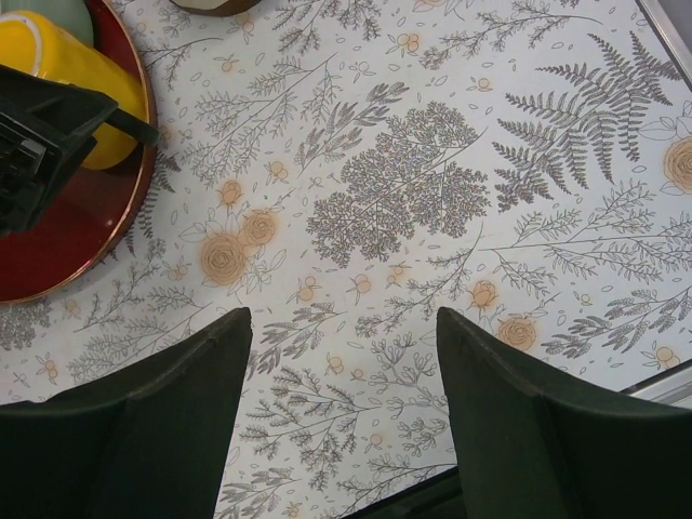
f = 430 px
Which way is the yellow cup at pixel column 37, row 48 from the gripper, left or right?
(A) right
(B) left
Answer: B
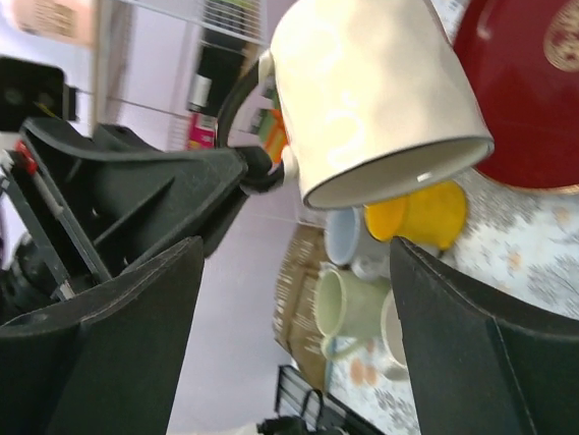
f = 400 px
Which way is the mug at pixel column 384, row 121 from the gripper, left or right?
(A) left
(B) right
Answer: B
